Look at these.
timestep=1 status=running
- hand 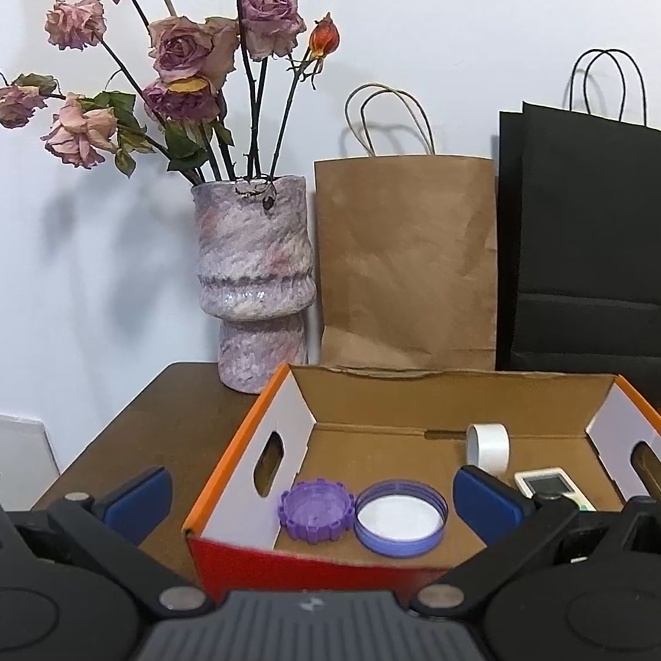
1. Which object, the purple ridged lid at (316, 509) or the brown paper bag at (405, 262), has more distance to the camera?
the brown paper bag
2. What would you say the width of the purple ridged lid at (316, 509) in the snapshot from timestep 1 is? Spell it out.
five centimetres
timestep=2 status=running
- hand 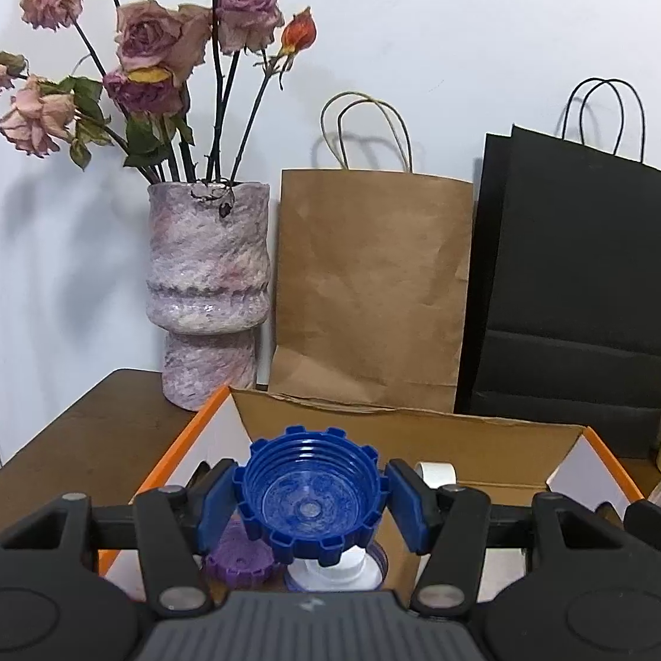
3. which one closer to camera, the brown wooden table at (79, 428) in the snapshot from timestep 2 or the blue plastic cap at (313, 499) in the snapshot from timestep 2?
the blue plastic cap
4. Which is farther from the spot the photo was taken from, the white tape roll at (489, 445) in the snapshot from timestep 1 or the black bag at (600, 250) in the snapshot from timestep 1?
the black bag
